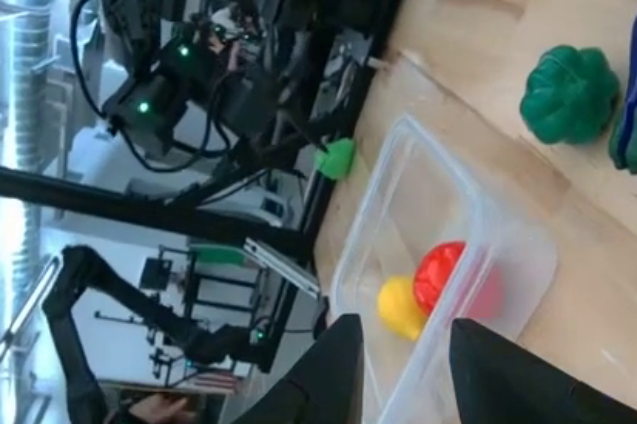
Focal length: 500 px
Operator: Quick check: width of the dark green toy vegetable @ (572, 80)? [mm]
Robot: Something like 42mm.
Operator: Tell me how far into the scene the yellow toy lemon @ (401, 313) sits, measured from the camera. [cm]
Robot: It's roughly 37.1cm from the lens.
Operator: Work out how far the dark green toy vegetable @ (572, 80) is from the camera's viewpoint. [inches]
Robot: The camera is 9.5in from the dark green toy vegetable @ (572, 80).
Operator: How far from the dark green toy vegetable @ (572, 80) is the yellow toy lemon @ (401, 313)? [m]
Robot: About 0.196m.
